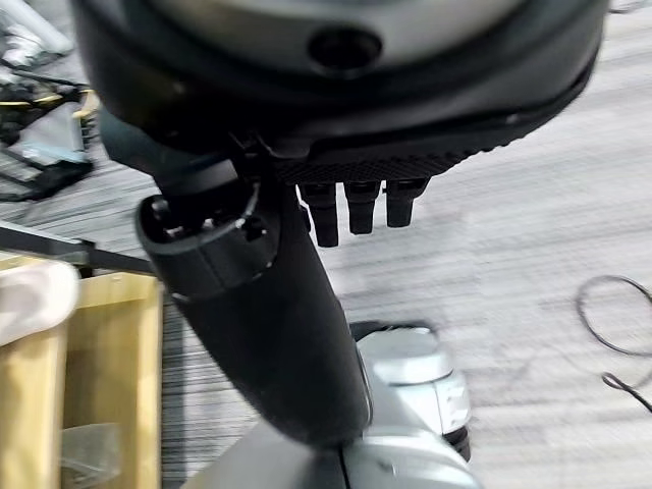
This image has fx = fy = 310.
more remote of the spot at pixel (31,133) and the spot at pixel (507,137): The spot at pixel (31,133)
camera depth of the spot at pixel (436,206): 62.2 centimeters
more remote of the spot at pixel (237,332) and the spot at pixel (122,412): The spot at pixel (122,412)
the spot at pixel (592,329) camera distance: 50.0 centimeters
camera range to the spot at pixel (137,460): 54.4 centimeters
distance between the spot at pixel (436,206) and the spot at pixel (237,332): 60.3 centimeters
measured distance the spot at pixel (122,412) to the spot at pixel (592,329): 82.8 centimeters
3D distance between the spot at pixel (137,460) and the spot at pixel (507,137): 72.3 centimeters
